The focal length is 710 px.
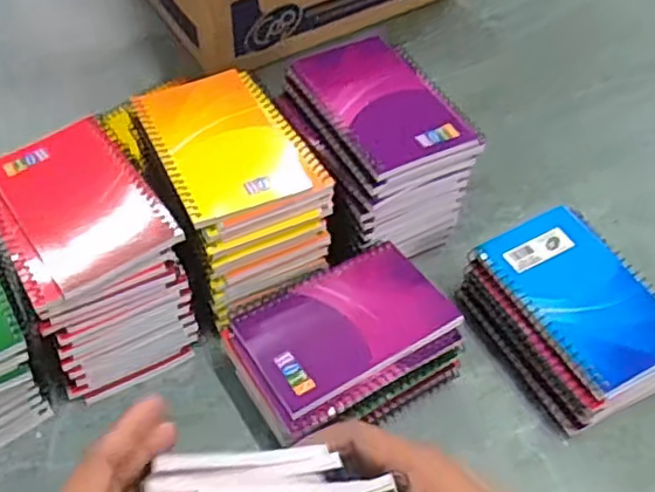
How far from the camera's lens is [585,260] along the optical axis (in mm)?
502

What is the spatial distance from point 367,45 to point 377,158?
0.420 ft

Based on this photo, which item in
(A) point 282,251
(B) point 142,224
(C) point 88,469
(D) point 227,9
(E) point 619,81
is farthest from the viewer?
(E) point 619,81

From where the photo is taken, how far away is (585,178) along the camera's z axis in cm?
65.0

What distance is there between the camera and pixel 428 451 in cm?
34.1

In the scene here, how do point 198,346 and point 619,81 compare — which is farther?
point 619,81

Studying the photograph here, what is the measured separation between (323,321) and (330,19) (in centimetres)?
38.2

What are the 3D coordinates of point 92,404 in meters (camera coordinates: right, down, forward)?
(-0.161, 0.109, 0.484)

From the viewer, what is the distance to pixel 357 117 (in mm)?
502

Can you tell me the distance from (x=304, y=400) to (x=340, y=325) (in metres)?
0.058

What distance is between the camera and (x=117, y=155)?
1.579 ft

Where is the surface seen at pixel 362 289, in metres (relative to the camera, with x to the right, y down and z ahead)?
(0.023, 0.030, 0.486)

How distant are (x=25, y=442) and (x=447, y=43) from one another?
1.814 feet

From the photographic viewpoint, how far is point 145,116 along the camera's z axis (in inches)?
19.51

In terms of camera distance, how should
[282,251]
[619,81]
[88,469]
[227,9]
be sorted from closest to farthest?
1. [88,469]
2. [282,251]
3. [227,9]
4. [619,81]

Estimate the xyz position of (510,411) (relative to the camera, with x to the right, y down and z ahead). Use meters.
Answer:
(0.125, 0.113, 0.494)

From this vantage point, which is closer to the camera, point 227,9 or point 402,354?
point 402,354

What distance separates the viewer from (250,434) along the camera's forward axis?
477mm

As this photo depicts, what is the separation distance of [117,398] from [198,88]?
0.743 ft

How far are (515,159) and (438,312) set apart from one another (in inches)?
9.50

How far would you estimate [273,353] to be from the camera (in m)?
0.452

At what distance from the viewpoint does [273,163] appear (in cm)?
47.1

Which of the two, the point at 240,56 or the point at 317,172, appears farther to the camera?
the point at 240,56
